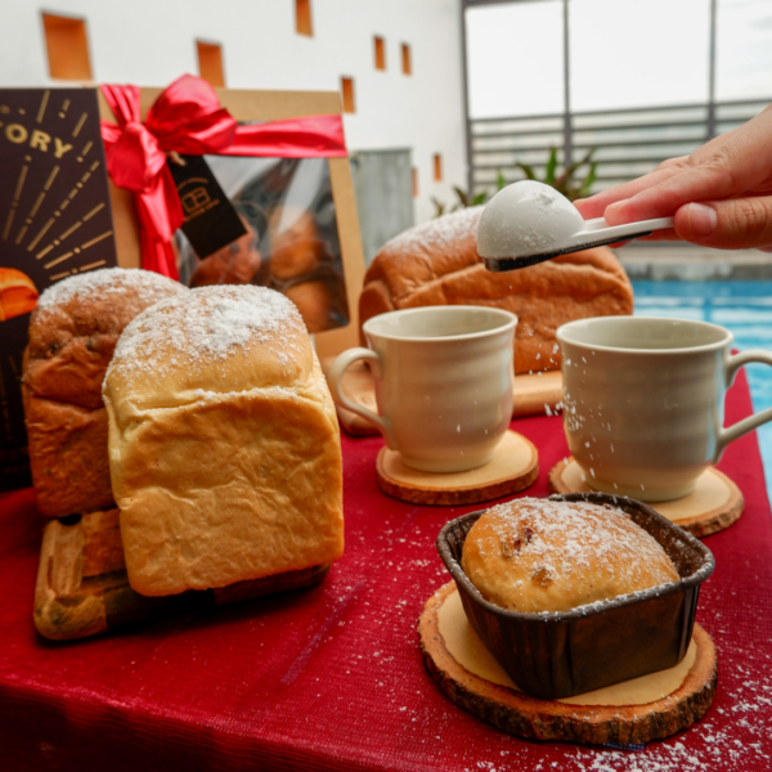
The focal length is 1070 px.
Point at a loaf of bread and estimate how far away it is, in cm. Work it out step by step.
Position in the image: (221, 443)
Edges: (214, 288), (229, 582)
Apparent size = √((229 − 214)² + (582 − 288)²) = 294 px
Physical size ≈ 12.8 cm
Distance from the camera = focal length × physical size / apparent size = 1070 × 12.8 / 294 = 46.6 cm
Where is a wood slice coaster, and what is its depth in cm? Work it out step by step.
Position in the image: (570, 713)
Edges: (423, 659), (704, 713)
Apparent size = √((704 − 423)² + (713 − 659)²) = 286 px
Physical size ≈ 11.1 cm
Distance from the camera = focal length × physical size / apparent size = 1070 × 11.1 / 286 = 41.5 cm
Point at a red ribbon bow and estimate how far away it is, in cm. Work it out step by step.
Position in the image: (192, 137)
Edges: (110, 173), (339, 116)
Apparent size = √((339 − 110)² + (173 − 116)²) = 236 px
Physical size ≈ 14.9 cm
Distance from the camera = focal length × physical size / apparent size = 1070 × 14.9 / 236 = 67.6 cm
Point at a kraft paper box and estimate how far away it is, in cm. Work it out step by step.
Position in the image: (336, 185)
Edges: (99, 95), (362, 270)
Apparent size = √((362 − 99)² + (270 − 95)²) = 316 px
Physical size ≈ 22.6 cm
Distance from the camera = focal length × physical size / apparent size = 1070 × 22.6 / 316 = 76.5 cm
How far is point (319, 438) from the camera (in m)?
0.471
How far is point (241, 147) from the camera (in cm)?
72.5
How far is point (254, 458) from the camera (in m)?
0.468
